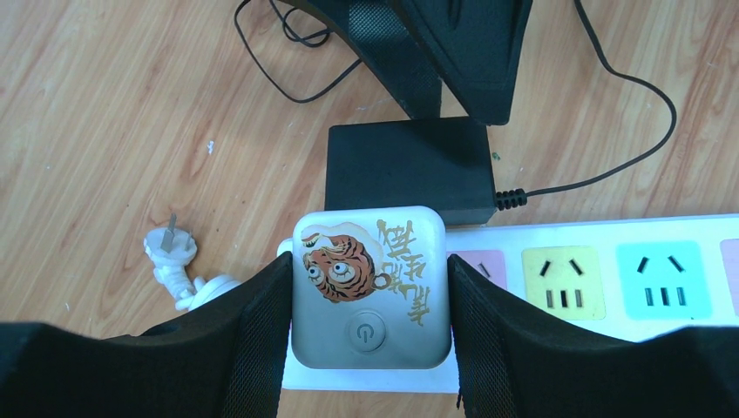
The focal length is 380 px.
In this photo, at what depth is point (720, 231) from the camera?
0.170m

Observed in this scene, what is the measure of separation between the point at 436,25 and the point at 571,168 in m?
0.144

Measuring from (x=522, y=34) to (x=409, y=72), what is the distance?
0.080 meters

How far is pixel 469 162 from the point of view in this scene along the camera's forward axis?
0.522ft

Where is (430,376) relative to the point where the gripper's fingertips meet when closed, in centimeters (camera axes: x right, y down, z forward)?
(2.8, 6.3, 3.6)

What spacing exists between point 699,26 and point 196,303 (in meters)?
0.348

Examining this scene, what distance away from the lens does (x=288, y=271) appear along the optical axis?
0.406 ft

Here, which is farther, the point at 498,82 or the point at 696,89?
the point at 696,89

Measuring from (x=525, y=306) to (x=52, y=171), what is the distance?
0.393 m

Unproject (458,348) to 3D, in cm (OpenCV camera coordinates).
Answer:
(2.6, 4.3, 11.9)

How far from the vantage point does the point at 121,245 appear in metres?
0.286

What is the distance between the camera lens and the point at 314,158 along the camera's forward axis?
261mm

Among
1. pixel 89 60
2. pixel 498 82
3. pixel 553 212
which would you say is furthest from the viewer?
pixel 89 60

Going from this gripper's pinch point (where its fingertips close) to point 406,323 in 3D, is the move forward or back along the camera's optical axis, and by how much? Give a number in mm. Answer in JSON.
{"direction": "back", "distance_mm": 25}

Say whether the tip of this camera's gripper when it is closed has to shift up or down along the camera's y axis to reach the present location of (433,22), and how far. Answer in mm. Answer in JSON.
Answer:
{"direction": "up", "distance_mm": 77}

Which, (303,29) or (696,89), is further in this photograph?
(303,29)

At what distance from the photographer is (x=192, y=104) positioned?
298mm

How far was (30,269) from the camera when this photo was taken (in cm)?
30.3

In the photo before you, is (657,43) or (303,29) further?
(303,29)

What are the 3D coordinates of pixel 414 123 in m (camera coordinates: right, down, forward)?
(0.017, -0.040, 0.167)

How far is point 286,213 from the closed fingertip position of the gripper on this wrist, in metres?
0.125

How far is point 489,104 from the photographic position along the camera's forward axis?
125 millimetres

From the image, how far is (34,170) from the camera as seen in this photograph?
0.325m

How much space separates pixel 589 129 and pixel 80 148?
0.391m

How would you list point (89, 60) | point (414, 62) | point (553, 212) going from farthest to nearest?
point (89, 60) > point (553, 212) > point (414, 62)

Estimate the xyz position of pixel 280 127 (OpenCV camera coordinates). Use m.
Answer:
(-0.070, -0.062, 0.273)

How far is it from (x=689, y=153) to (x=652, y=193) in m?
0.030
